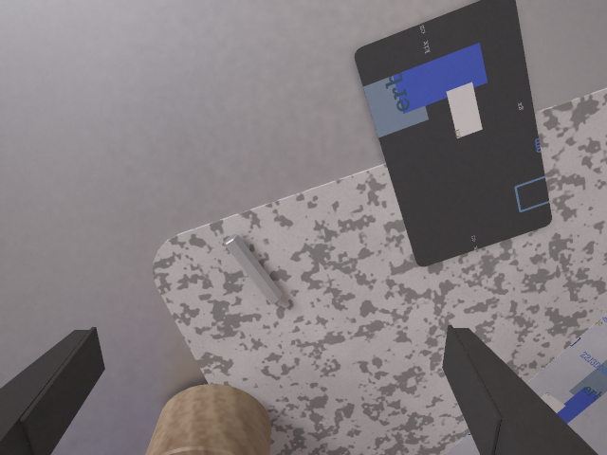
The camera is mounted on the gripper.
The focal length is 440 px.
[INFO] pixel (485,231) horizontal side vs hand: right
[INFO] the card lateral offset from the gripper axis (mm; positive means right): +64
[INFO] finger alignment to the driver bit (mm; positive means right and down): [-10, -3]
[INFO] Cam-frame TCP up/down to face the card: up
[INFO] pixel (461,80) vertical displacement from fingertip boresight, wrist camera (mm; count down as positive): -70
[INFO] pixel (554,319) left or right of hand: right
[INFO] lateral correction for pixel (461,80): right
[INFO] pixel (485,231) vertical alignment error from the tool axis, hand camera (mm; positive means down): -15
